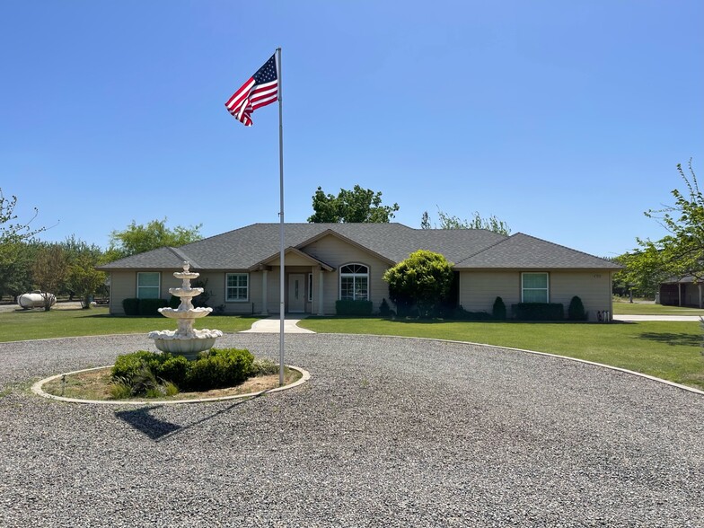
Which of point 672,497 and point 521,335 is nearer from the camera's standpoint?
point 672,497

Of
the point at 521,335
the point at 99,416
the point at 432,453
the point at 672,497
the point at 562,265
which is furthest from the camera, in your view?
the point at 562,265

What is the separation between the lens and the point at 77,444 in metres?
5.80

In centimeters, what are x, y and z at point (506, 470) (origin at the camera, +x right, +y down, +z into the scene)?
(153, 204, 516)

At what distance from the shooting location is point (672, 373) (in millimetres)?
10359

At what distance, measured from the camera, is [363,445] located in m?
5.85

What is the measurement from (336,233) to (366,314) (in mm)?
4516

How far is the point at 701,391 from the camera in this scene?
8.61 m

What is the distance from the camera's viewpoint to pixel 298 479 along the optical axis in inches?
193

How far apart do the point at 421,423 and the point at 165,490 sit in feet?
10.9

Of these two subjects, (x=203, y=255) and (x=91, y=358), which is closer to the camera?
(x=91, y=358)

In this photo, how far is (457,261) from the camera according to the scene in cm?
2827

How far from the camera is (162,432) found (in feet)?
20.5

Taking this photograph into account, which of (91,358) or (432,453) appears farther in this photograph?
(91,358)

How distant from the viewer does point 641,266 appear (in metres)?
20.8

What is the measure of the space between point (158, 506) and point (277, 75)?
284 inches

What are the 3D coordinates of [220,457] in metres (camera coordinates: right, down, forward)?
(-1.38, 2.03, 5.45)

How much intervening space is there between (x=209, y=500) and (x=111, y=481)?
1080 millimetres

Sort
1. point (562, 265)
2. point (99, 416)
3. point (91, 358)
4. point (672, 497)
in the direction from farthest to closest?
1. point (562, 265)
2. point (91, 358)
3. point (99, 416)
4. point (672, 497)

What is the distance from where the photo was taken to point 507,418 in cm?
700

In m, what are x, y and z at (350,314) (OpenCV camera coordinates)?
(-0.07, 2.61, 26.78)

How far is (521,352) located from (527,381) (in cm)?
391

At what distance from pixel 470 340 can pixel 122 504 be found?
1303 centimetres
